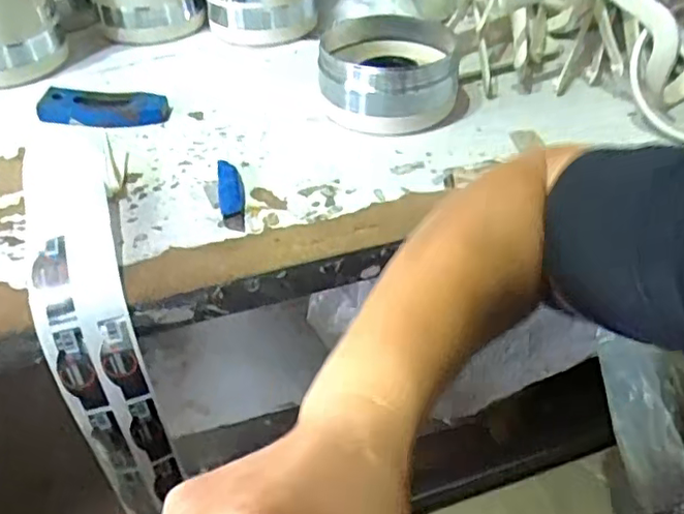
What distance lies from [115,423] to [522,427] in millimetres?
638

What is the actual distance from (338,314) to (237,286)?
1.115 ft

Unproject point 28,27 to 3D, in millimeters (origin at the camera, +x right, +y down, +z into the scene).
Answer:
(-389, -284, 795)

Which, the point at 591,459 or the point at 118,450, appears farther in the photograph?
the point at 591,459

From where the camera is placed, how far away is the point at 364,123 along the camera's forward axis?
0.678m

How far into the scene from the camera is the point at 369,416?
24.1 centimetres

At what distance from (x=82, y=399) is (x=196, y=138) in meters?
0.300

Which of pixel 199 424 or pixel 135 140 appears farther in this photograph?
pixel 199 424

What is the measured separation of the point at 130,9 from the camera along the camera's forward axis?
0.869 m

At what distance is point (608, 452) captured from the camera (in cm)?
97.5

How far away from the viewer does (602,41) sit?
0.797m

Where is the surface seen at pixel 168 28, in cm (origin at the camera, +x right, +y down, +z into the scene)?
(-24.5, -32.2, 90.6)

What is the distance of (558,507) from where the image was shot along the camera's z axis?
960 millimetres

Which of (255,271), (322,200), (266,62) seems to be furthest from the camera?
(266,62)

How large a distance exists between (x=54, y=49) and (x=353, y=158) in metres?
0.462

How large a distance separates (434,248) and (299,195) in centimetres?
30.3

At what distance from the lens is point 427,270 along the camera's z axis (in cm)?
30.9

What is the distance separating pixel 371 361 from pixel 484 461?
2.485 feet

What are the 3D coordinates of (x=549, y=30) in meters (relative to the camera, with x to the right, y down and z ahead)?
(0.285, -0.311, 0.880)

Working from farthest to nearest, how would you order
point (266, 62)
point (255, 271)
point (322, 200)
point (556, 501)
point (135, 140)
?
point (556, 501) → point (266, 62) → point (135, 140) → point (322, 200) → point (255, 271)

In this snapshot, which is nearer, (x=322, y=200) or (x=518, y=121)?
(x=322, y=200)

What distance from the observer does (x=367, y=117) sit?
676 mm

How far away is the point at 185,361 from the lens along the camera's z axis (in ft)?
3.457
